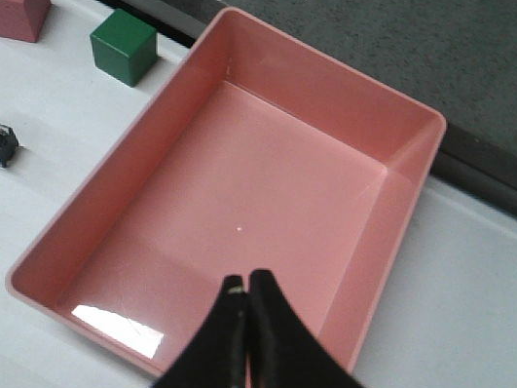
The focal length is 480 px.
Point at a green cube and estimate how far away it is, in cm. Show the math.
Pixel: (124, 41)
Endpoints: (95, 30), (153, 63)
Size in the image = √((153 - 95)² + (63 - 30)²) = 67 px
Actual size ≈ 6.7 cm
Distance from the camera = focal length · actual size / size in the image = 480 · 6.7 / 67 = 48.0 cm
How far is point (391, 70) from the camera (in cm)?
46.0
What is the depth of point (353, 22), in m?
0.475
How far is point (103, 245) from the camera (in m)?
0.424
